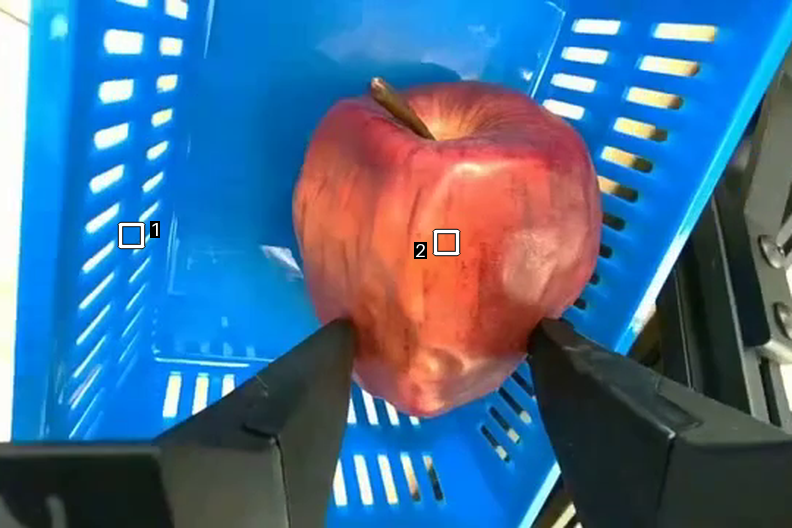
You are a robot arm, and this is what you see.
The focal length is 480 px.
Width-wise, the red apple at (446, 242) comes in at 66mm.
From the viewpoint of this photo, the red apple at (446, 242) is 88mm away.
